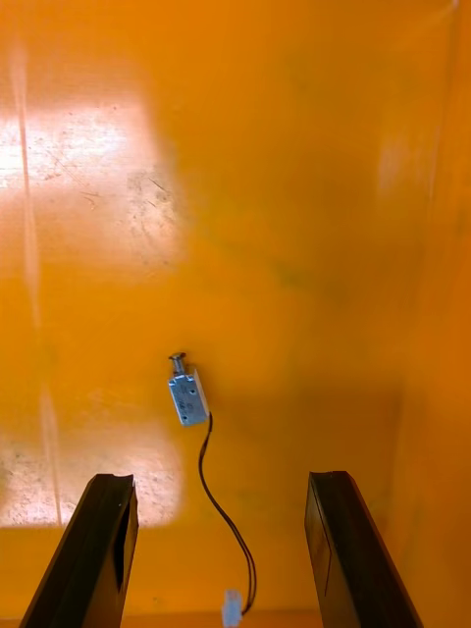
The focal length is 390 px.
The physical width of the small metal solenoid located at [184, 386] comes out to 0.012 m.
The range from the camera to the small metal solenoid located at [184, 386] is 0.148 m.
